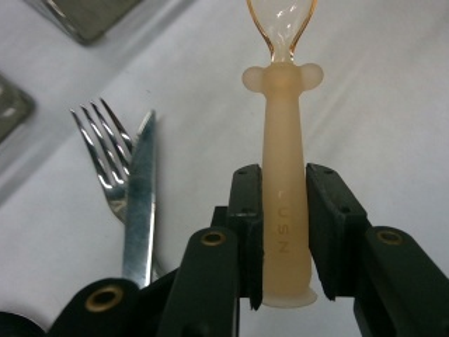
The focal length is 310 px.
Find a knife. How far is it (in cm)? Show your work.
Position in the image: (136, 263)
Edges: (126, 198), (154, 199)
Size in the image = √((154 − 126)² + (199 − 198)²) = 28 px
Actual size ≈ 1.3 cm
Depth = focal length × actual size / size in the image = 310 × 1.3 / 28 = 14.4 cm
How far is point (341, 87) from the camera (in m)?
0.176
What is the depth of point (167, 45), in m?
0.183
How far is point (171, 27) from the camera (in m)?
0.187
